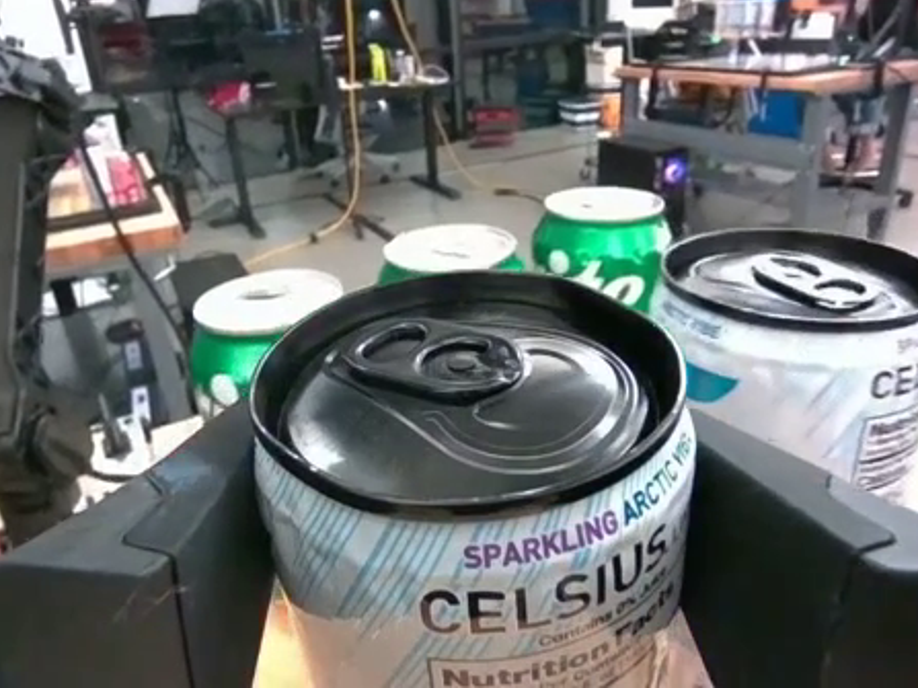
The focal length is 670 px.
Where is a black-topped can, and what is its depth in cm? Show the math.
Location: (475, 428)
Opposite edges: (257, 479), (691, 479)
Apparent size = 691 - 257 = 434 px
Actual size ≈ 5.1 cm
Depth = focal length · actual size / apparent size = 670 · 5.1 / 434 = 7.9 cm
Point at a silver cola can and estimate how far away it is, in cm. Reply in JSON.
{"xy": [804, 311], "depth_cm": 12.8}
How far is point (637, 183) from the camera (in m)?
3.37
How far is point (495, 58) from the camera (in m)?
5.02
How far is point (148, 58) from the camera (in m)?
3.85
